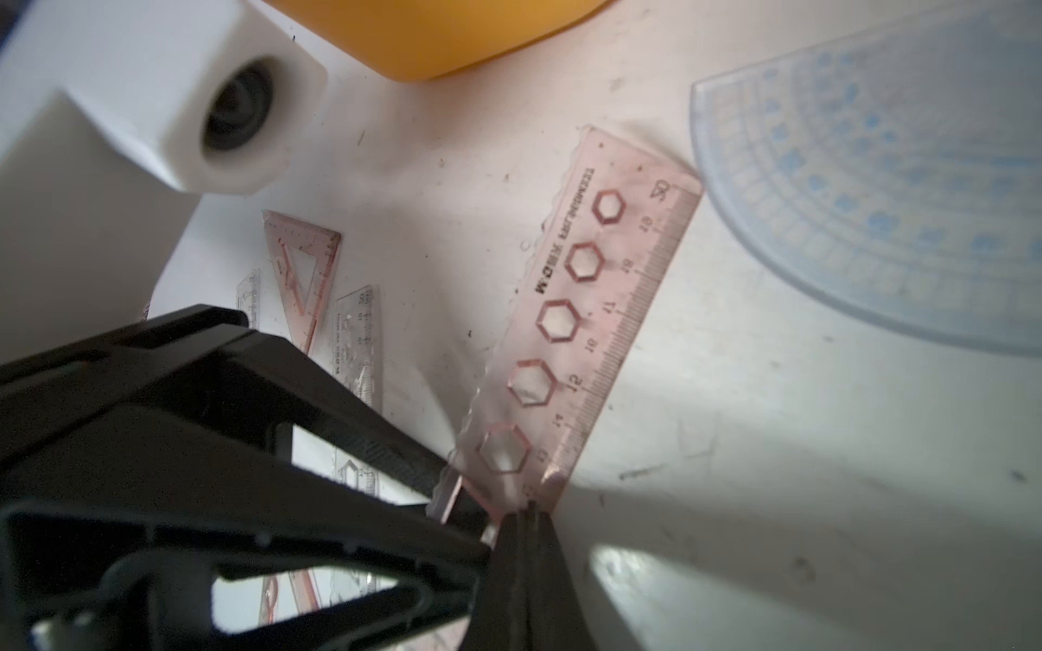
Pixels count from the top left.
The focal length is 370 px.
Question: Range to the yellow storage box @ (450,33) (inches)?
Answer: 4.4 inches.

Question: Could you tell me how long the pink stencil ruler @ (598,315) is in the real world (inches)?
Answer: 3.9 inches.

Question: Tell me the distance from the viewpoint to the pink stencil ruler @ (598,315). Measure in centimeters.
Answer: 9.5 centimeters.

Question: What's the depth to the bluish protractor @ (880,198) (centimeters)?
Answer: 6.7 centimeters.

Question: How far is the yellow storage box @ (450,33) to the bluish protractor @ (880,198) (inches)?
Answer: 4.6 inches.

